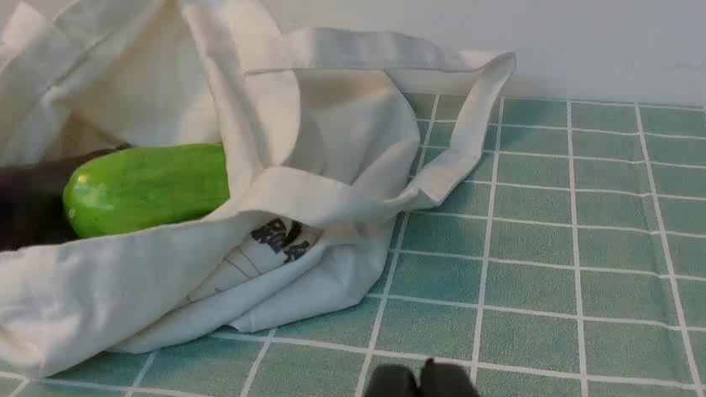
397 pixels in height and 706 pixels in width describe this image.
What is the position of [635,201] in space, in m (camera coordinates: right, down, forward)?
(0.160, 0.002, 0.430)

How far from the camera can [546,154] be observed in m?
0.47

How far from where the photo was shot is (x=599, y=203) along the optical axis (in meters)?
0.43

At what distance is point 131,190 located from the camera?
35.0 cm

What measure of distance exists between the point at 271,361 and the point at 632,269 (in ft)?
0.61

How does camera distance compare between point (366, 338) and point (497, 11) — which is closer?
point (366, 338)

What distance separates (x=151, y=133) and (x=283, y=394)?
186 millimetres

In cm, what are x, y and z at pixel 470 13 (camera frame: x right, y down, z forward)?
(7.8, -12.3, 50.8)

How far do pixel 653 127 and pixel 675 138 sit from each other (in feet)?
0.06

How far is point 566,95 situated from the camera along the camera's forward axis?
0.54 meters

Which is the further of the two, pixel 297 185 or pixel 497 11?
pixel 497 11

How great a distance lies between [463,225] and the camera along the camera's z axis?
41.3 centimetres

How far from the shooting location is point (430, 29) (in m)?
0.52

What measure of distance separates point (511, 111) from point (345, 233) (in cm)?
21.6

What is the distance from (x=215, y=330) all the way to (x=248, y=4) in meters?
0.17

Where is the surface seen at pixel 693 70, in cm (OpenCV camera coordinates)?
(22.8, -8.6, 51.0)

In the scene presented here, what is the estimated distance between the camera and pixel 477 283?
374 millimetres

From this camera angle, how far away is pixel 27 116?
382 millimetres

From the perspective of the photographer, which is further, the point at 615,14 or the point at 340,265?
the point at 615,14

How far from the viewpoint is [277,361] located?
33.4 cm

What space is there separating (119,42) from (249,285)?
157 millimetres
